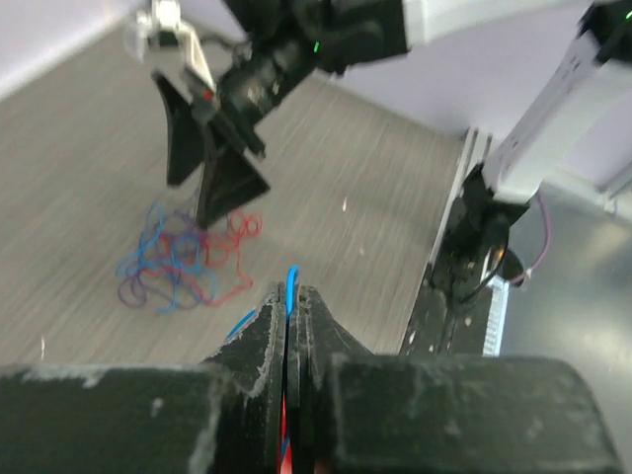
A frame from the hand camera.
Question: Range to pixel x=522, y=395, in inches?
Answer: Estimated at 1.3 inches.

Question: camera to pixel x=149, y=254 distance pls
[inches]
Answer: It's roughly 21.8 inches from the lens.

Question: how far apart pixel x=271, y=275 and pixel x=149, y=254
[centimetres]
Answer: It's about 16.2 centimetres.

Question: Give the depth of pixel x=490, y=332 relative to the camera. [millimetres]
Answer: Pixel x=490, y=332 sits about 604 millimetres away.

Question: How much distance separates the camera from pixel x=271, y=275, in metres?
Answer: The depth is 0.578 metres.

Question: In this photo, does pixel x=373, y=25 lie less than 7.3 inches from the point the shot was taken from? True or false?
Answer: false

